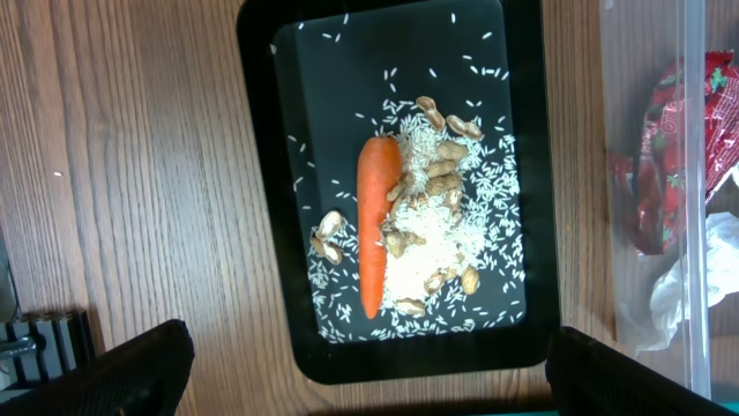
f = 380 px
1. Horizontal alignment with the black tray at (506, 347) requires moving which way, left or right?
right
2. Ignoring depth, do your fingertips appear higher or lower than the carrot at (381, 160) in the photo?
lower
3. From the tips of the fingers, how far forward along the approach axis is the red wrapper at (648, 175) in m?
0.156
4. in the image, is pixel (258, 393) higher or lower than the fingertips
lower
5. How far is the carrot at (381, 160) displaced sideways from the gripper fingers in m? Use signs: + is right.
+0.008
